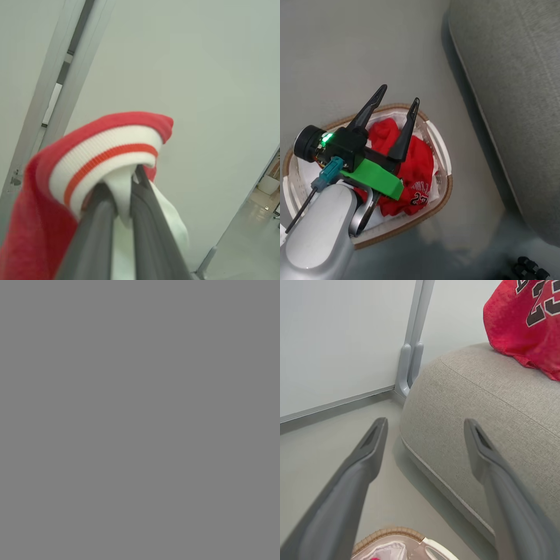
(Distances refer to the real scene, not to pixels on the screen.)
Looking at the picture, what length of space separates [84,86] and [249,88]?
0.541 meters

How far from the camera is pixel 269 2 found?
23.17 inches

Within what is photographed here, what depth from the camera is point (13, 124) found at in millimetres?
369

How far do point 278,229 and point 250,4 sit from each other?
3.035 meters

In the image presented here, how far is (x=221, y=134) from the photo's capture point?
71.9 cm

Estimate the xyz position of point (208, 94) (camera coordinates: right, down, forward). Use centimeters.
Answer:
(19.2, -13.0, 60.3)

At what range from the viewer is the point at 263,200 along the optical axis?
12.883 feet

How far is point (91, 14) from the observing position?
1.205 ft

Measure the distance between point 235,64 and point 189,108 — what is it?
7.35 inches

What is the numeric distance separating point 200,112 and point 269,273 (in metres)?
1.664

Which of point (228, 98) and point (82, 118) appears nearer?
point (82, 118)

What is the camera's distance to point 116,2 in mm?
378

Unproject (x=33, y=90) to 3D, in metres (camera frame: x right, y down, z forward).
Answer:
(-0.200, -0.094, 0.364)

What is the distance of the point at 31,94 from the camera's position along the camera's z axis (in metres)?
0.366

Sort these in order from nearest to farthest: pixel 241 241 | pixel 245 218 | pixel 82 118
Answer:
pixel 82 118 < pixel 241 241 < pixel 245 218

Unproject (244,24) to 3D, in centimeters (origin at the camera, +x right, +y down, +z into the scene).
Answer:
(27.7, -30.8, 56.9)

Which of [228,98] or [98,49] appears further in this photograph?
[228,98]

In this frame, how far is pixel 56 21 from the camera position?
34.1 cm

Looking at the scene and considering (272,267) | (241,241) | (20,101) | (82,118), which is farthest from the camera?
(241,241)

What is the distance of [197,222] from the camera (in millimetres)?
875

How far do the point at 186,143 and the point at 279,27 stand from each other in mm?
452

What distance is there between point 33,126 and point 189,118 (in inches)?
16.32

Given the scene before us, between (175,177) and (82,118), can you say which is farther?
(175,177)
